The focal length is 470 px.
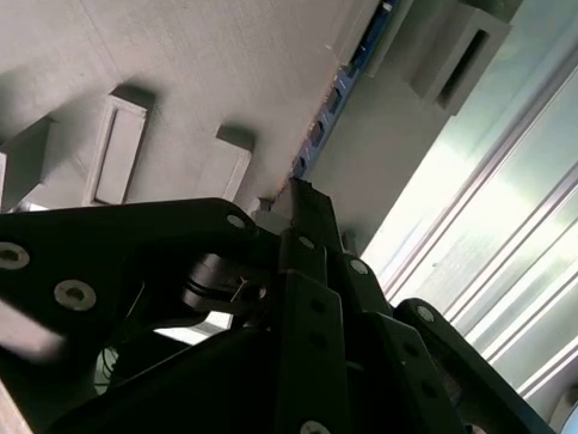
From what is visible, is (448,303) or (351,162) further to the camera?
(448,303)

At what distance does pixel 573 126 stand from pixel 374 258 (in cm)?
10.9

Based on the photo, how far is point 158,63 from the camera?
19.8 centimetres

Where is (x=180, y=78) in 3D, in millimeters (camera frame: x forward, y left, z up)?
(201, 46, 58)

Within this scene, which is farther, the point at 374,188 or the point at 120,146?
the point at 374,188

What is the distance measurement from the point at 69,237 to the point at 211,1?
0.136 meters

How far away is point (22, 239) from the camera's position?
0.076 meters

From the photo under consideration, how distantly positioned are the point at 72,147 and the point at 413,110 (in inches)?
6.11

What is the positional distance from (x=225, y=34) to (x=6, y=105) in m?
0.104

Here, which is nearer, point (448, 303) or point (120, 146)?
point (120, 146)

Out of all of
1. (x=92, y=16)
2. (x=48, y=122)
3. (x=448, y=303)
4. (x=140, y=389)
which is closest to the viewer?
(x=140, y=389)

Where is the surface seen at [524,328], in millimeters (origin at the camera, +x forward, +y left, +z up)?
(275, -136, -64)

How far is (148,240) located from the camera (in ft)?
0.304

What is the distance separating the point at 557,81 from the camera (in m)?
0.208

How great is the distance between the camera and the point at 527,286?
260 millimetres

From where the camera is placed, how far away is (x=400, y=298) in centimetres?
26.6

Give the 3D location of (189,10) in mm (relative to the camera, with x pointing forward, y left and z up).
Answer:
(188, 39, 81)

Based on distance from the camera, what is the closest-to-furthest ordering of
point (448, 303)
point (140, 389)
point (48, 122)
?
point (140, 389), point (48, 122), point (448, 303)

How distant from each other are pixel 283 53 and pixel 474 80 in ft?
0.245

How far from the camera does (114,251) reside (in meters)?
0.085

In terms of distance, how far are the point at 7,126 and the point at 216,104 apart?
98mm

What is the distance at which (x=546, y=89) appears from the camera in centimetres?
20.9

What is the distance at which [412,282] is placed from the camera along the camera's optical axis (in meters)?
0.260
